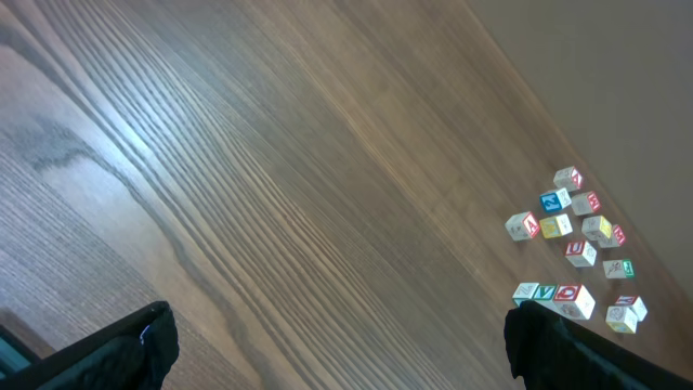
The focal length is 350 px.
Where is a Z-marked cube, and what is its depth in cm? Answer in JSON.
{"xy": [574, 301], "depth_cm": 41.4}
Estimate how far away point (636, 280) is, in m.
0.648
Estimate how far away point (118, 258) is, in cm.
29.4
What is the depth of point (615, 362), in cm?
6.2
